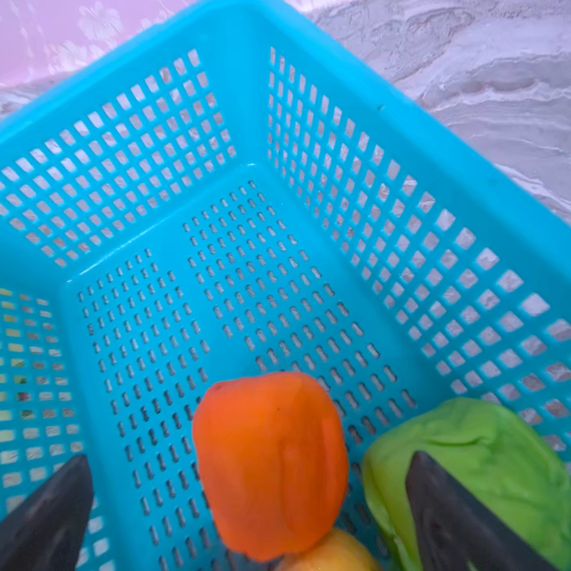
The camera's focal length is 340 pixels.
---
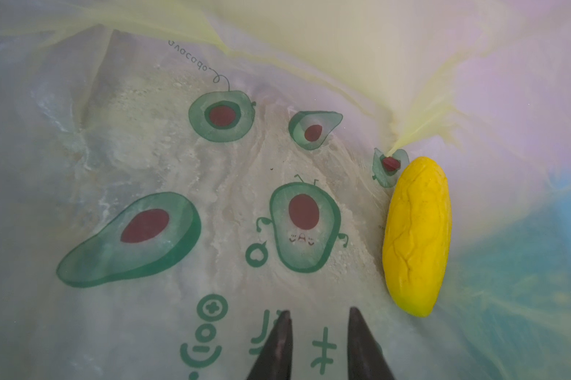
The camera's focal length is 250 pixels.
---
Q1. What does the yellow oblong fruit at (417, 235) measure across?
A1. 5.2 cm.

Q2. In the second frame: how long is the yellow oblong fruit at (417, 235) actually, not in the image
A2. 11.9 cm.

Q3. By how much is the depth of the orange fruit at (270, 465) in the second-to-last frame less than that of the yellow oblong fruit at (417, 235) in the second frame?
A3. 6.2 cm.

